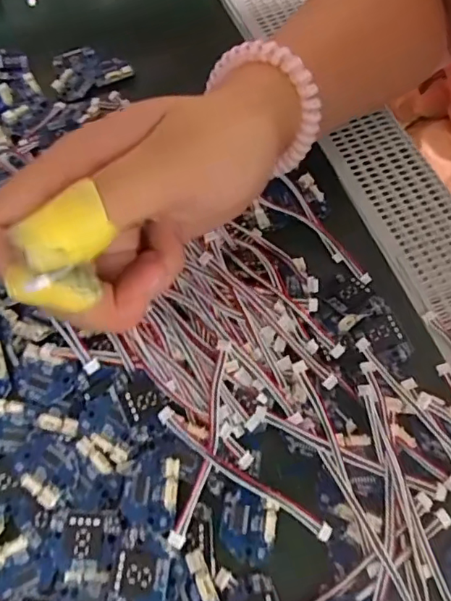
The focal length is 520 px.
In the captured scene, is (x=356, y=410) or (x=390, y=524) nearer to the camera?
(x=390, y=524)

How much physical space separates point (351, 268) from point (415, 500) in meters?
0.108

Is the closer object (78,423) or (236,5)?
(78,423)

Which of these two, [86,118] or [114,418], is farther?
[86,118]

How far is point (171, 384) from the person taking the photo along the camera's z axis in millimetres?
237

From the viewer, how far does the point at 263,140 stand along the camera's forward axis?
171 mm

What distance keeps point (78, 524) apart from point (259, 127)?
17.0cm

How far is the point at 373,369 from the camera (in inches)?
9.62

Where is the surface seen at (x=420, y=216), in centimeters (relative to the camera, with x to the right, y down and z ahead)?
(10.5, -4.7, 28.4)

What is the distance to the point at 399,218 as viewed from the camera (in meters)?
0.284

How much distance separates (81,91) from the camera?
32.1cm

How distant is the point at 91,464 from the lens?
23.0 cm

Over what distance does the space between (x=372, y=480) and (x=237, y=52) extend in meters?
0.185

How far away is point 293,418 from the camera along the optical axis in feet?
0.769

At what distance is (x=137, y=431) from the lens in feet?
0.746

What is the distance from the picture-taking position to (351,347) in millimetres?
253

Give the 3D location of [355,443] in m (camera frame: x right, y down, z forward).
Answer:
(0.054, 0.059, 0.232)

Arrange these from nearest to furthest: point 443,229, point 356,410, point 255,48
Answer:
point 255,48 < point 356,410 < point 443,229

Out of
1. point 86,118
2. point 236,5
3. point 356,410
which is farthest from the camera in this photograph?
point 236,5

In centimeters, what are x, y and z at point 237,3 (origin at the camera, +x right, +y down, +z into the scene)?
(0.9, -22.0, 36.0)

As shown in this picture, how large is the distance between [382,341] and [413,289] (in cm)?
3.4

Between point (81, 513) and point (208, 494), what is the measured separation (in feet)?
0.173

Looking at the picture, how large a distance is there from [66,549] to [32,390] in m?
0.066
